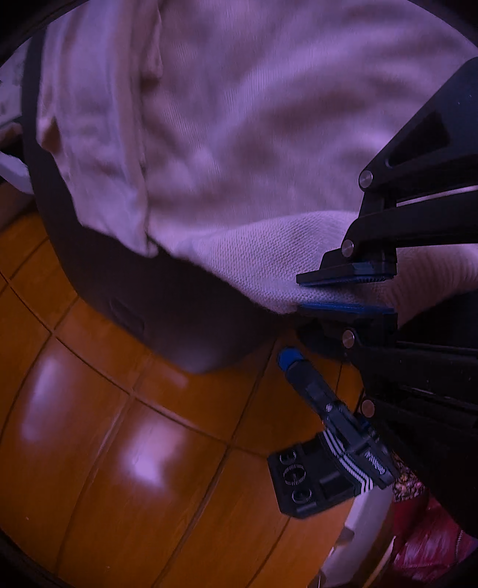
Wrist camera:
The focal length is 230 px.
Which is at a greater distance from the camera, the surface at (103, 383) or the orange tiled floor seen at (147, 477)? the surface at (103, 383)
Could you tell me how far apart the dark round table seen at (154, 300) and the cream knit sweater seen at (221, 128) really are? approximately 31.4 cm
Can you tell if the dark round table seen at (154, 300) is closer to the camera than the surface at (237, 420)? yes
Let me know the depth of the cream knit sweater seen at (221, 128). approximately 12.2 cm
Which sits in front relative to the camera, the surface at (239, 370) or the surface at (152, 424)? the surface at (152, 424)
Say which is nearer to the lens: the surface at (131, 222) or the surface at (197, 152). the surface at (197, 152)
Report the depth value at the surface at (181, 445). approximately 63.2 cm
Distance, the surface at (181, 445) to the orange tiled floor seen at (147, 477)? approximately 18.0 cm
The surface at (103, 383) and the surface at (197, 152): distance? approximately 80.1 cm
